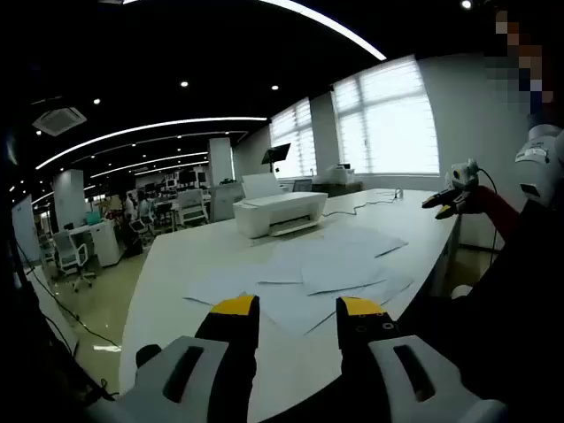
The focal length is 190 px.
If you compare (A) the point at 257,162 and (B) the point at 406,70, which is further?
(A) the point at 257,162

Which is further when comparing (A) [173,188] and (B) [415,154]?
(A) [173,188]

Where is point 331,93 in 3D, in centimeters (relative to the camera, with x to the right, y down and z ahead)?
(89.1, -222.0, 289.7)

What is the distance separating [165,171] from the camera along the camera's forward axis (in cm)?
546.3

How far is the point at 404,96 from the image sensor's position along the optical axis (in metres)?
1.833

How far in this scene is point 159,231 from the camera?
4.187 metres

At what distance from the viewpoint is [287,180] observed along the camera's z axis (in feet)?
14.730

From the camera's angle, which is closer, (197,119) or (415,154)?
(415,154)

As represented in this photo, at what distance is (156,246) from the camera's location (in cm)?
79.5

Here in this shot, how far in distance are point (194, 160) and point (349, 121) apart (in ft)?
17.019

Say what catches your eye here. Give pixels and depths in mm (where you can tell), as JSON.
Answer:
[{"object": "thin dark cable", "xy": [376, 202]}, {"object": "white desktop printer", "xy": [277, 211], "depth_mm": 830}]

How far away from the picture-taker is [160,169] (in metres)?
5.319

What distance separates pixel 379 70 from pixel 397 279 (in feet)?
10.354

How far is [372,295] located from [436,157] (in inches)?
95.18

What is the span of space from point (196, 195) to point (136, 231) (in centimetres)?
181.5

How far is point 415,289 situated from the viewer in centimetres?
29.5

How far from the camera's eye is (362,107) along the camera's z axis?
250.1 cm

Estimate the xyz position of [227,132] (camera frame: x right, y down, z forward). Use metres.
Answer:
(-1.737, -2.447, 5.261)
